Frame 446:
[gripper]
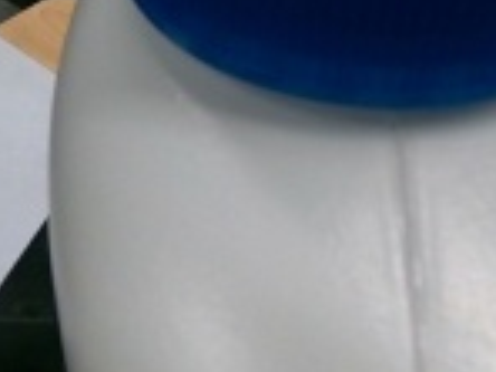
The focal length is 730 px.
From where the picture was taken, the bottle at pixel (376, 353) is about 6.2 cm away.
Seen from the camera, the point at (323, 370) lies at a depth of 6.2 cm.
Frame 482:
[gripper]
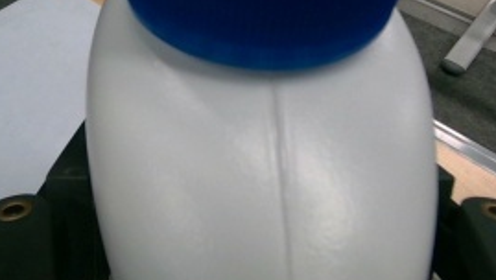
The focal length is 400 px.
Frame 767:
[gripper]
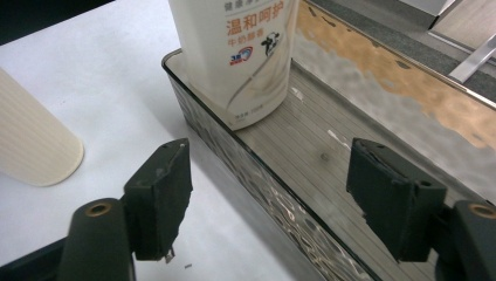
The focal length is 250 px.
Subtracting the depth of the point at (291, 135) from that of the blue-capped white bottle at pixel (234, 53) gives -7.7 cm.
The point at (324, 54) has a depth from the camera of 26.6 cm.
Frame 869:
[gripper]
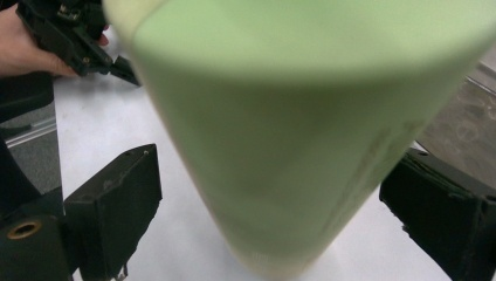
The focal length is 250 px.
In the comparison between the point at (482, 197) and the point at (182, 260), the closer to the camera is the point at (482, 197).
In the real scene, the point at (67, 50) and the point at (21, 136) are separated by 125.3 cm, point to point.
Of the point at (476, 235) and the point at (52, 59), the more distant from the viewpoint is the point at (52, 59).
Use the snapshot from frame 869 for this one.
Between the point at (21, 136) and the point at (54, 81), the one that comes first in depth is the point at (54, 81).
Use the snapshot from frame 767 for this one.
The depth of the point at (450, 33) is 133.2 cm.
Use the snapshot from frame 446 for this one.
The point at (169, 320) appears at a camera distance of 6.5 cm.
